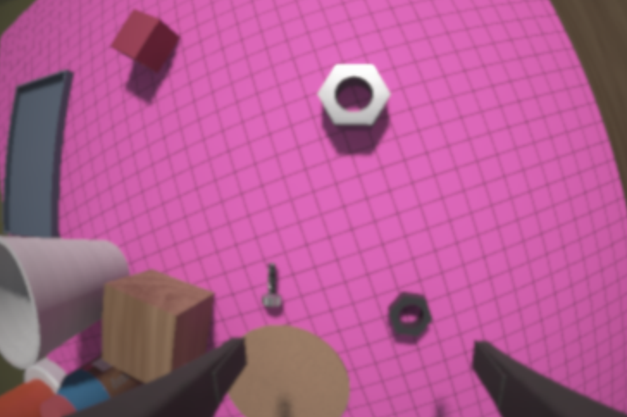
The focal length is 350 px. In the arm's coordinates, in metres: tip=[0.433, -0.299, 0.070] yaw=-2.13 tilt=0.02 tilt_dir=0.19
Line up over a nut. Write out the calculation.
Nut: at (417, 321)
Going straight down, the gripper lands at: (361, 302)
Error right in the image ≈ 0.037 m
Error up in the image ≈ -0.011 m
Image right, in the arm's axes = (cos(yaw), sin(yaw)) = (cos(-2.13), sin(-2.13)) = (-0.531, -0.848)
Image up, in the arm's axes = (-sin(yaw), cos(yaw)) = (0.848, -0.531)
Move = error right * image right + error up * image up = 0.037 * (-0.531, -0.848) + (-0.011) * (0.848, -0.531) = (-0.029, -0.026) m
Goal = tip + move = (0.433, -0.299) + (-0.029, -0.026) = (0.404, -0.325) m
Length of the move = sqrt((-0.029)^2 + (-0.026)^2) = 0.039 m
Lined up already (within 0.02 m)? 0.039 >= 0.02, so no
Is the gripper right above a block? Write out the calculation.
Block: at (154, 324)
Going straight down, the gripper lands at: (361, 302)
Error right in the image ≈ -0.121 m
Error up in the image ≈ -0.004 m
Image right, in the arm's axes = (cos(yaw), sin(yaw)) = (cos(-2.13), sin(-2.13)) = (-0.531, -0.848)
Image up, in the arm's axes = (-sin(yaw), cos(yaw)) = (0.848, -0.531)
Move = error right * image right + error up * image up = -0.121 * (-0.531, -0.848) + (-0.004) * (0.848, -0.531) = (0.061, 0.105) m
Goal = tip + move = (0.433, -0.299) + (0.061, 0.105) = (0.494, -0.194) m
Length of the move = sqrt(0.061^2 + 0.105^2) = 0.121 m
Lined up (within 0.02 m)? 0.121 >= 0.02, so no
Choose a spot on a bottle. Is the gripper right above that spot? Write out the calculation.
Bottle: at (86, 390)
Going straight down, the gripper lands at: (361, 302)
Error right in the image ≈ -0.180 m
Error up in the image ≈ -0.055 m
Image right, in the arm's axes = (cos(yaw), sin(yaw)) = (cos(-2.13), sin(-2.13)) = (-0.531, -0.848)
Image up, in the arm's axes = (-sin(yaw), cos(yaw)) = (0.848, -0.531)
Move = error right * image right + error up * image up = -0.180 * (-0.531, -0.848) + (-0.055) * (0.848, -0.531) = (0.049, 0.182) m
Goal = tip + move = (0.433, -0.299) + (0.049, 0.182) = (0.482, -0.117) m
Length of the move = sqrt(0.049^2 + 0.182^2) = 0.188 m
Lined up (within 0.02 m)? 0.188 >= 0.02, so no
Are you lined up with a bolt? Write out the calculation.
Bolt: at (271, 293)
Going straight down, the gripper lands at: (361, 302)
Error right in the image ≈ -0.059 m
Error up in the image ≈ 0.008 m
Image right, in the arm's axes = (cos(yaw), sin(yaw)) = (cos(-2.13), sin(-2.13)) = (-0.531, -0.848)
Image up, in the arm's axes = (-sin(yaw), cos(yaw)) = (0.848, -0.531)
Move = error right * image right + error up * image up = -0.059 * (-0.531, -0.848) + 0.008 * (0.848, -0.531) = (0.038, 0.046) m
Goal = tip + move = (0.433, -0.299) + (0.038, 0.046) = (0.471, -0.253) m
Length of the move = sqrt(0.038^2 + 0.046^2) = 0.060 m
Lined up (within 0.02 m)? 0.060 >= 0.02, so no
